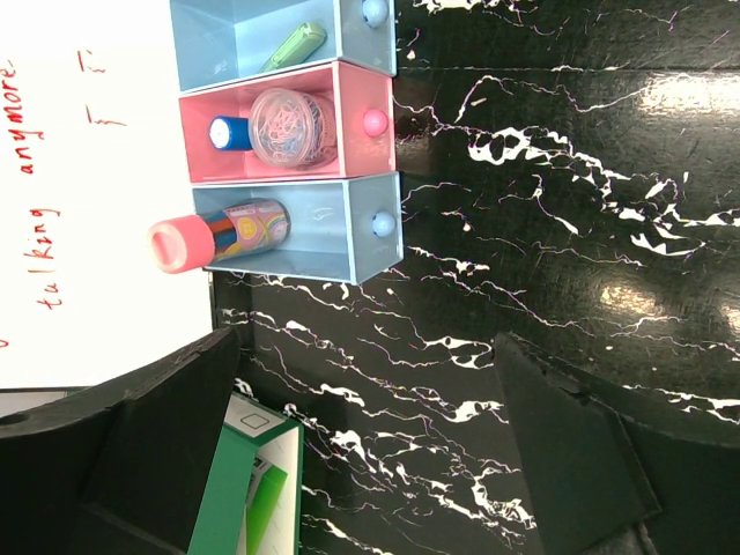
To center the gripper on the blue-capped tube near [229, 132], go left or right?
left
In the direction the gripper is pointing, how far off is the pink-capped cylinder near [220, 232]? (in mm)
179 mm
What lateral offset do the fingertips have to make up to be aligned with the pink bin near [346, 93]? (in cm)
left by 1.6 cm
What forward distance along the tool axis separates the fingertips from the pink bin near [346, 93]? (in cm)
20.6 cm
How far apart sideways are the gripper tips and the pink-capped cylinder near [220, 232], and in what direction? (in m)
left by 0.120 m
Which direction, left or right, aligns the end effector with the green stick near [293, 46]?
left
